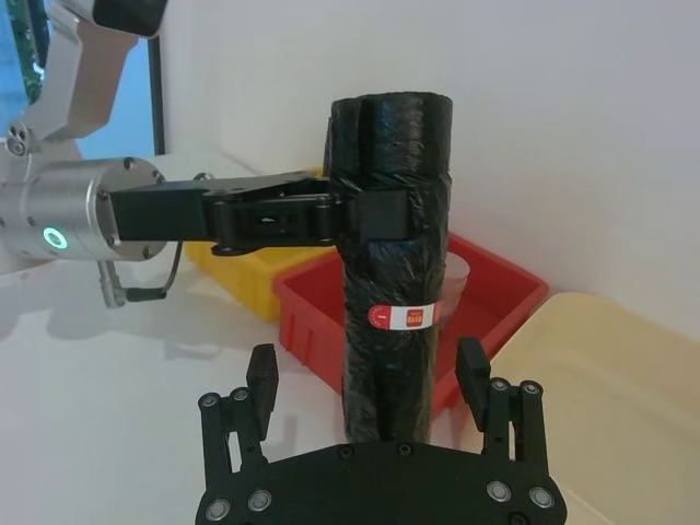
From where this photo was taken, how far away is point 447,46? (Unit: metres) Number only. 0.458
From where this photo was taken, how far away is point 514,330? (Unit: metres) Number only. 0.387
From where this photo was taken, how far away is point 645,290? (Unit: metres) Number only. 0.404
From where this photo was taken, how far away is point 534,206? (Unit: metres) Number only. 0.450
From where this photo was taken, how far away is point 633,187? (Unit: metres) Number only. 0.385
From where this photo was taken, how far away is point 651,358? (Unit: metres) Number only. 0.403
